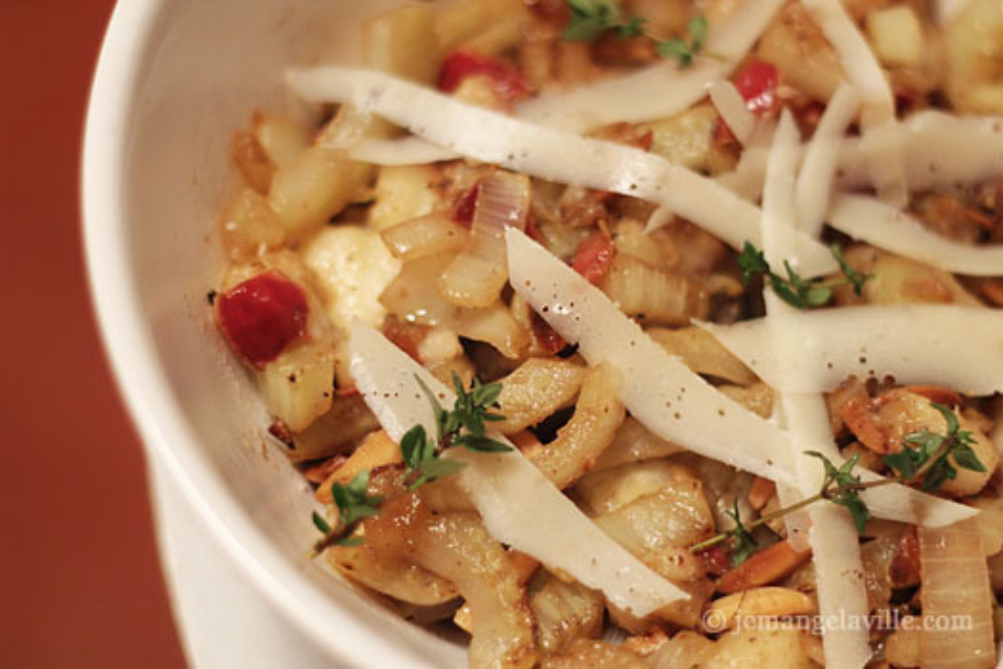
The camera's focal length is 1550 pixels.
Give your best guess for how wide the red tomato piece seen at (262, 316) is. Reply in plain English.
The span of the red tomato piece seen at (262, 316) from edge to edge is 13 mm.
Need to know how long the thyme sprig seen at (847, 486) is before moving on. Reply in plain English.
At full length, the thyme sprig seen at (847, 486) measures close to 42 mm.
What's the depth to the shaved parmesan cheese seen at (547, 153)? Reply in plain English.
Looking through the camera, the shaved parmesan cheese seen at (547, 153) is about 245 mm away.
What would the shaved parmesan cheese seen at (547, 153) measure tip to tip? Reply in plain English.
Lengthwise, the shaved parmesan cheese seen at (547, 153) comes in at around 91 mm.
Quick check: how far is the shaved parmesan cheese seen at (547, 153) from the thyme sprig seen at (847, 486)? Reply in plain English.
The estimated distance from the thyme sprig seen at (847, 486) to the shaved parmesan cheese seen at (547, 153) is 71 mm.
